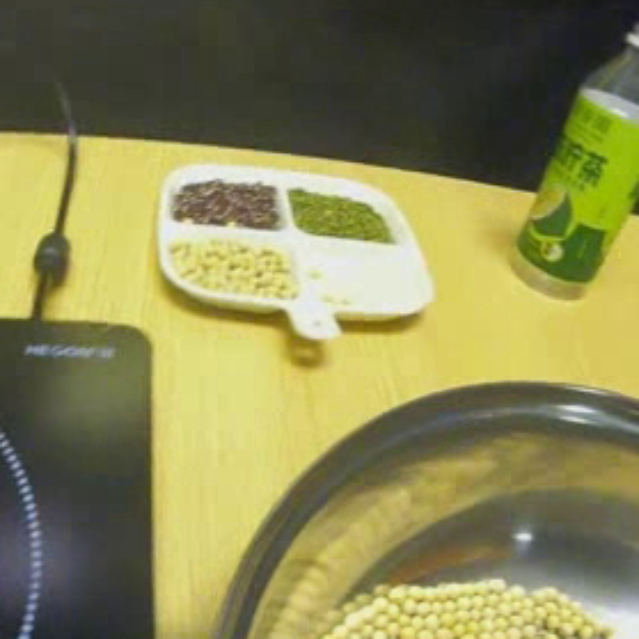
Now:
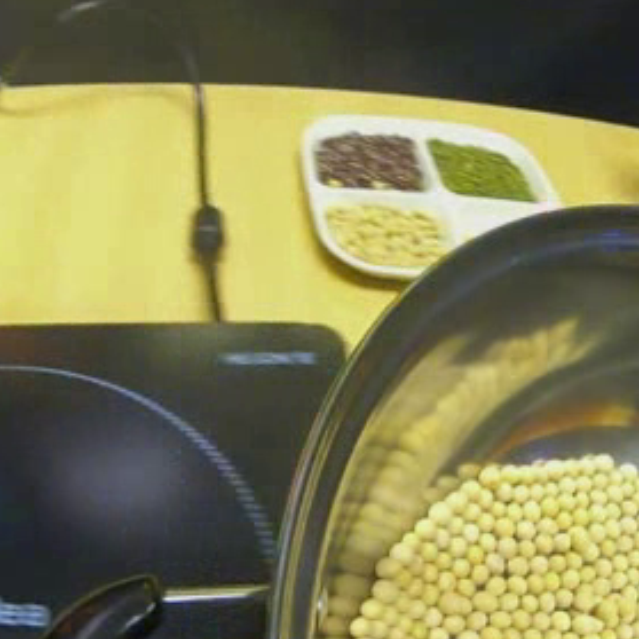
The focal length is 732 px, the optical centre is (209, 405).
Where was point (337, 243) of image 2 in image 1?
[177, 272]
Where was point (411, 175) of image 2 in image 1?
[266, 217]
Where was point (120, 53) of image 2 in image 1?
[12, 106]
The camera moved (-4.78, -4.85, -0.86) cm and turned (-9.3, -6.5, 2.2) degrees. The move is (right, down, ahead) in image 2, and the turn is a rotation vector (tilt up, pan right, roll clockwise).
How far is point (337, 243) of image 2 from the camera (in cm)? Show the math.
Match in image 1: (177, 272)
Lens distortion: too large to triangulate
Estimated depth ≈ 39.1 cm
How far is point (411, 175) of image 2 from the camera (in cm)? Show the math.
Match in image 1: (266, 217)
Lens distortion: too large to triangulate
Estimated depth ≈ 43.6 cm
